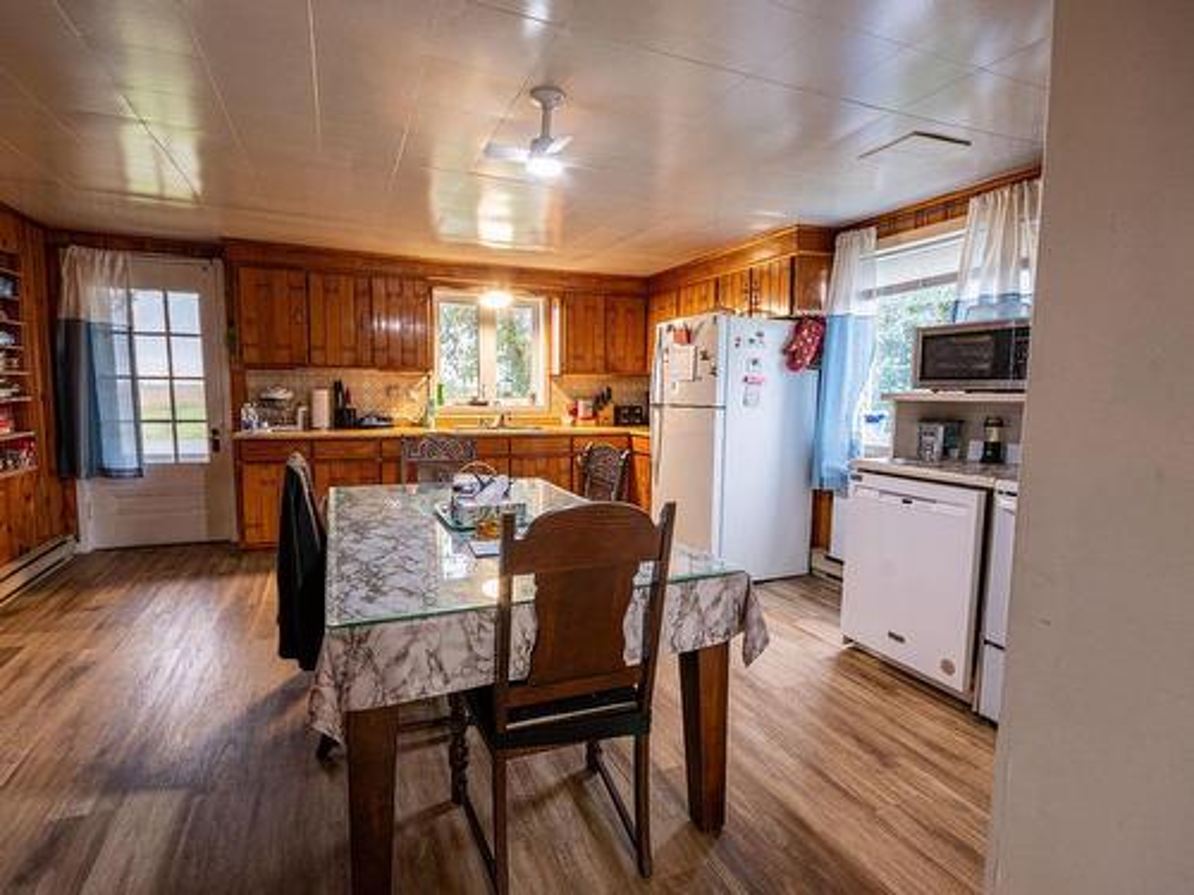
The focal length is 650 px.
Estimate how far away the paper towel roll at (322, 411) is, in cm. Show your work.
Opposite edges: (321, 387), (321, 430)
Real span ≈ 34.0 cm
Span in the image = 430 − 387 = 43 px
Depth = focal length × real span ÷ span in the image = 650 × 34.0 ÷ 43 = 514.0 cm
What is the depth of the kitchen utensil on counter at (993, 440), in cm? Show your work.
Opposite edges: (995, 416), (991, 464)
Real span ≈ 22.6 cm
Span in the image = √((995 − 991)² + (464 − 416)²) = 48 px
Depth = focal length × real span ÷ span in the image = 650 × 22.6 ÷ 48 = 306.0 cm
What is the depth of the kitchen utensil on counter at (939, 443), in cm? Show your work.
Opposite edges: (916, 440), (962, 440)
Real span ≈ 23.1 cm
Span in the image = 962 − 916 = 46 px
Depth = focal length × real span ÷ span in the image = 650 × 23.1 ÷ 46 = 326.4 cm
